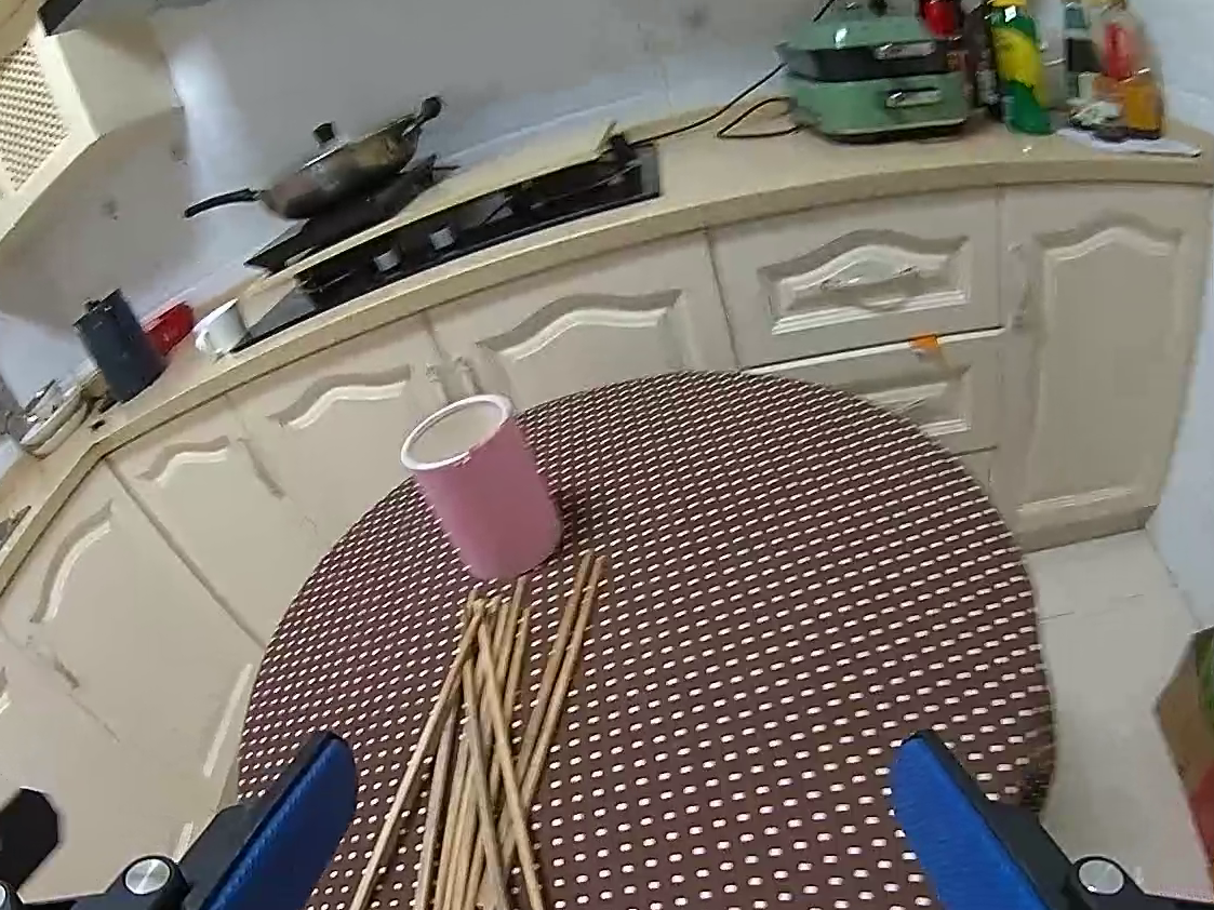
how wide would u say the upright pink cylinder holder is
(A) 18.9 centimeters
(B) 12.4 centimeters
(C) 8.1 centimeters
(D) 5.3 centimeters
C
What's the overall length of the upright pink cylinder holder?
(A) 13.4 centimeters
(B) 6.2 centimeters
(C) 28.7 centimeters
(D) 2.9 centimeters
A
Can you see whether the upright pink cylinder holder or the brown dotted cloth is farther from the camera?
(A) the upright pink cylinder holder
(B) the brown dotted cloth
A
